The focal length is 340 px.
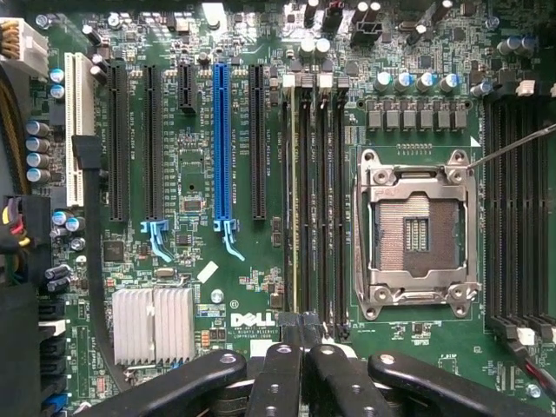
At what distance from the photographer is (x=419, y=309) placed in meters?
0.209

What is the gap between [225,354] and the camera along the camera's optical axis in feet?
0.336

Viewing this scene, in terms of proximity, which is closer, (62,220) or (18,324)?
(18,324)

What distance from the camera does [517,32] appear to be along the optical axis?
0.690 feet

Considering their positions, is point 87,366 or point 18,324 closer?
point 18,324

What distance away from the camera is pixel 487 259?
0.681 feet

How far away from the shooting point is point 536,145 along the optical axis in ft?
0.685

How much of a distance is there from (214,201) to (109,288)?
0.269ft

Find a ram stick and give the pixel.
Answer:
(297,200)

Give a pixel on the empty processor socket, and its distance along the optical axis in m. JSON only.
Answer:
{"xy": [417, 230], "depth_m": 0.206}

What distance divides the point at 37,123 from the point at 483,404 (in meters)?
0.239

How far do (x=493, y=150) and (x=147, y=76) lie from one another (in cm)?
21.1

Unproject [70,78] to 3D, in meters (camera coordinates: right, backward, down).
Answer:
(-0.115, -0.188, -0.075)

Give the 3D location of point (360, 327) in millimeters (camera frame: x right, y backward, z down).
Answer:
(51, -208, 70)

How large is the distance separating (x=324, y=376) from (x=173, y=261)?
136 millimetres

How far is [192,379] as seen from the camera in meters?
0.089

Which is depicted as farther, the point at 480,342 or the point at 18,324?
the point at 480,342

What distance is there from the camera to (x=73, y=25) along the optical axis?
202 millimetres

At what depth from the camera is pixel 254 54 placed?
0.205m

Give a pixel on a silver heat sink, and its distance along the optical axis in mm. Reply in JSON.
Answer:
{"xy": [152, 324], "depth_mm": 197}
